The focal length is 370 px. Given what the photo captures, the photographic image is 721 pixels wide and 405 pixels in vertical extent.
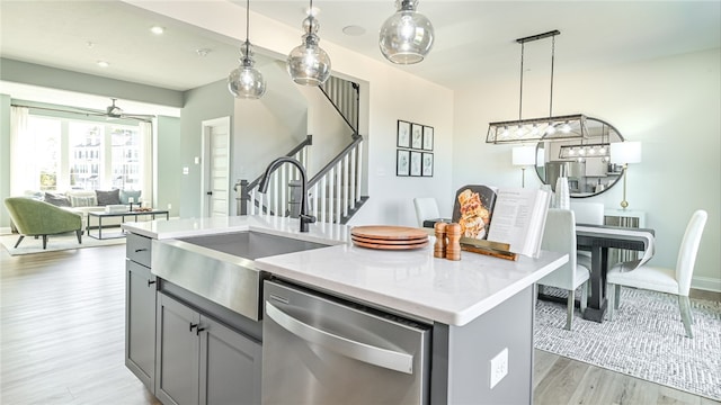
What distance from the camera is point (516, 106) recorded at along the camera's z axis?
18.2ft

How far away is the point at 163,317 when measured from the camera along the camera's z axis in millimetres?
1754

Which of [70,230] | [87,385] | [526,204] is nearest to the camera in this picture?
[526,204]

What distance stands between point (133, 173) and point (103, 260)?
5.45 metres

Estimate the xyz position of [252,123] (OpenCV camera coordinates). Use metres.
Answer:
(-1.69, -1.25, 5.84)

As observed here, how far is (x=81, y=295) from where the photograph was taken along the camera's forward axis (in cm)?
362

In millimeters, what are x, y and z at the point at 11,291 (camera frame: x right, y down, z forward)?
(-3419, 878, 3650)

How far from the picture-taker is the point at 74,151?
29.0 feet

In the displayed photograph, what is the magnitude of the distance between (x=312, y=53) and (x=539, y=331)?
105 inches

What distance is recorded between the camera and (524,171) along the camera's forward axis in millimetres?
5500

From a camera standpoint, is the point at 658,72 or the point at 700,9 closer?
the point at 700,9

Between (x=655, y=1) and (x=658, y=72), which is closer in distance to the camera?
(x=655, y=1)

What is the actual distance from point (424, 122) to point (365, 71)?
4.67 ft

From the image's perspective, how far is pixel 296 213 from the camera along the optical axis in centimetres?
239

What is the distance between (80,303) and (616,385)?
167 inches

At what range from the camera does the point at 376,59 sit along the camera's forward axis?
4.60m

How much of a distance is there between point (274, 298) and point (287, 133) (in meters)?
5.36

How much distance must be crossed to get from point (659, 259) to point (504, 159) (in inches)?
91.0

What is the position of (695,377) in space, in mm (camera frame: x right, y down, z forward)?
(2021, 1056, 2244)

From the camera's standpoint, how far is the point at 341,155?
4441mm

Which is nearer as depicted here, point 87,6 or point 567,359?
point 567,359

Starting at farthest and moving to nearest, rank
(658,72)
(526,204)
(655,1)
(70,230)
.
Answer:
1. (70,230)
2. (658,72)
3. (655,1)
4. (526,204)

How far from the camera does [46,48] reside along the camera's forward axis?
15.6 ft
